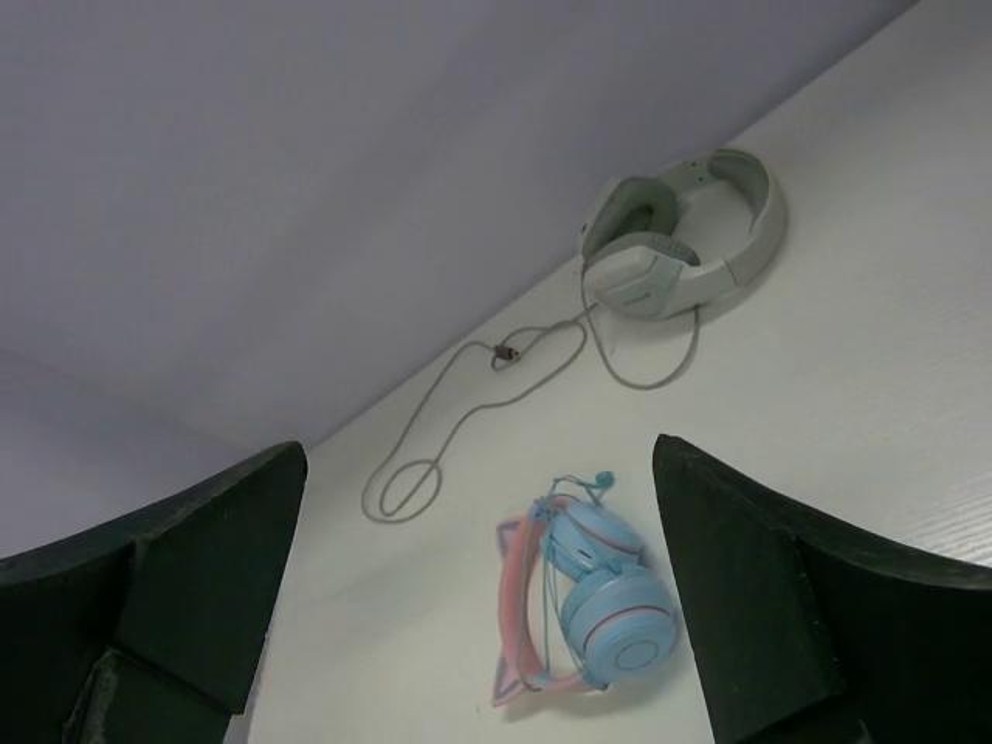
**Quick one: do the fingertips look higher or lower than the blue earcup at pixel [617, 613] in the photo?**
higher

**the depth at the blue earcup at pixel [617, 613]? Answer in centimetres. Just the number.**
42.8

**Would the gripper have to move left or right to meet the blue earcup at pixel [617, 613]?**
right

